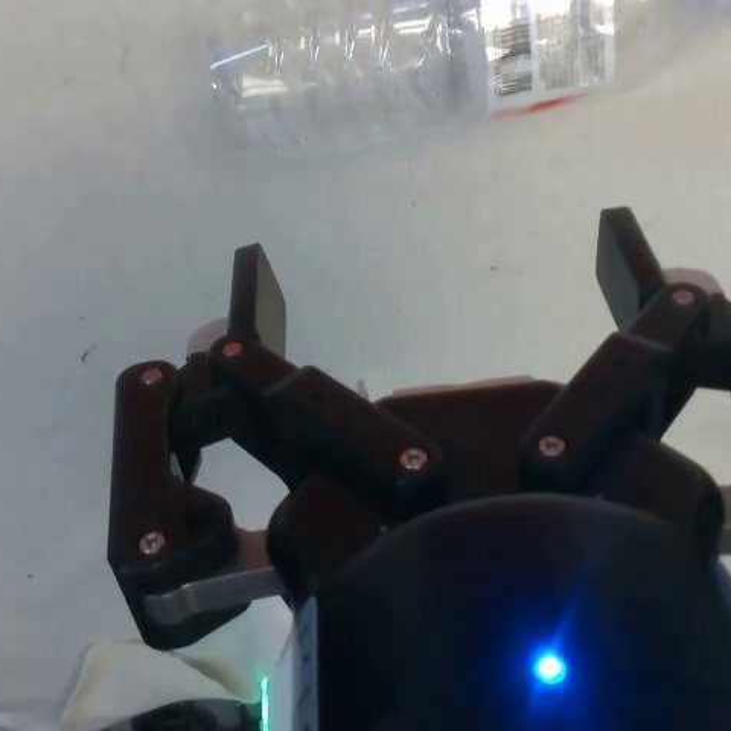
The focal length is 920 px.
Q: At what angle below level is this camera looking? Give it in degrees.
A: about 49 deg
